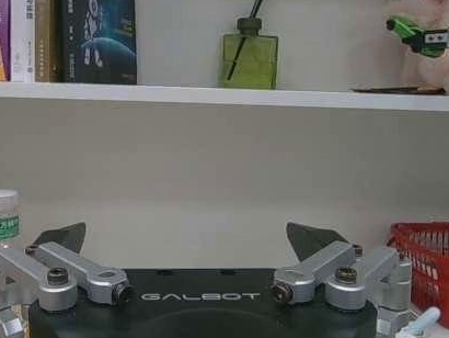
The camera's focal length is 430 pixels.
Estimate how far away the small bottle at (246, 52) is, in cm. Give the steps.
True span ~ 9.0 cm
Opposite edges: (222, 51), (277, 55)
Apparent span = sqrt((277 - 222)**2 + (55 - 51)**2) = 55 px
Depth = focal length * true span / apparent span = 430 * 9.0 / 55 = 70.4 cm
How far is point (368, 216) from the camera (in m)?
0.781
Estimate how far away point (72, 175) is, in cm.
75.6
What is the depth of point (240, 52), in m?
0.705
